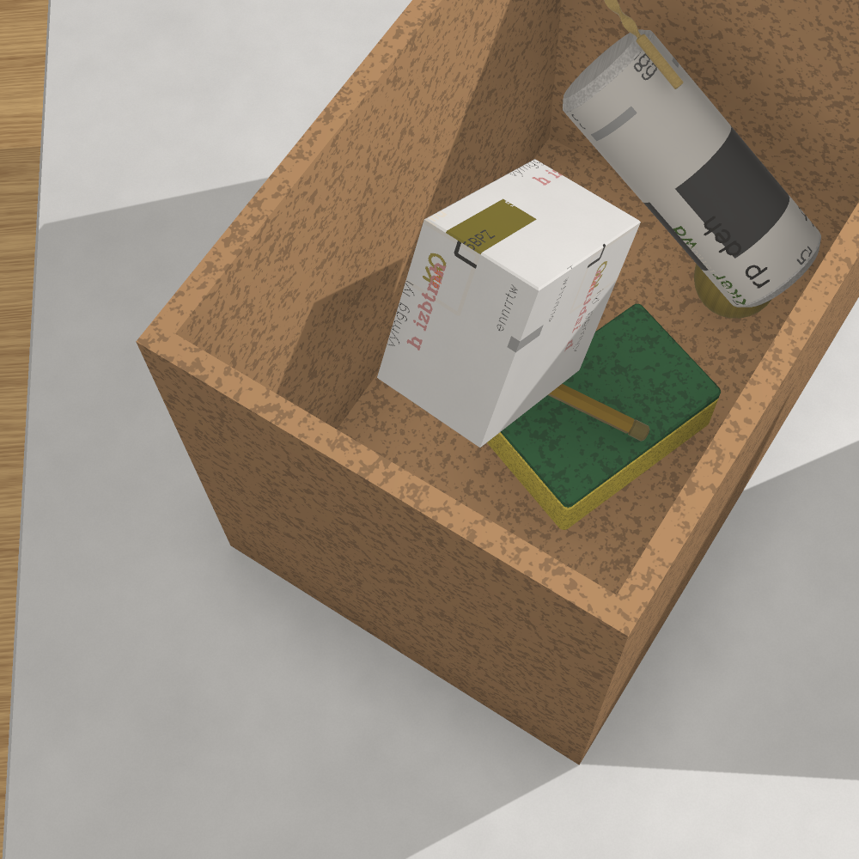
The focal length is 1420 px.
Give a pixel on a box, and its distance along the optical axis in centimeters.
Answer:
[504,298], 57.2 centimeters

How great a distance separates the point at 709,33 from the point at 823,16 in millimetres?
62

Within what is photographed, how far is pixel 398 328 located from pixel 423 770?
207mm

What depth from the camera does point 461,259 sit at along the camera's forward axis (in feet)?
1.892

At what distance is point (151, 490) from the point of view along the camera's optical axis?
0.718 meters

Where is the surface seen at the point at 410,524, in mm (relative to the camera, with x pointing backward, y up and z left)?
(-495, -33, 7)

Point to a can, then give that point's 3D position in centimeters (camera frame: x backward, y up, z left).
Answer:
(692, 173), at (-64.4, 11.6, -11.9)

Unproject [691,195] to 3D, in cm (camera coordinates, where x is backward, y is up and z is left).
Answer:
(-64.8, 10.7, -11.9)

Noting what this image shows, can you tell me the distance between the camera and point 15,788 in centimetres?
66.0

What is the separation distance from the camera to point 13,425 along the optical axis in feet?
5.659

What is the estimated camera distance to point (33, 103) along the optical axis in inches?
75.50

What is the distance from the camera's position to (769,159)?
27.57 inches

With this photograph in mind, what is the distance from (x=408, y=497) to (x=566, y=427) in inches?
8.58

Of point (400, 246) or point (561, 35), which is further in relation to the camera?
point (561, 35)

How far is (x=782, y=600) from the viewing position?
687 mm

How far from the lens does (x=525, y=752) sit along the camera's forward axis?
661 mm

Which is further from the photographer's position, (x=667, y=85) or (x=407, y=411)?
(x=407, y=411)

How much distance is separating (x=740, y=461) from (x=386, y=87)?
7.86 inches

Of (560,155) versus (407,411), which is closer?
(407,411)
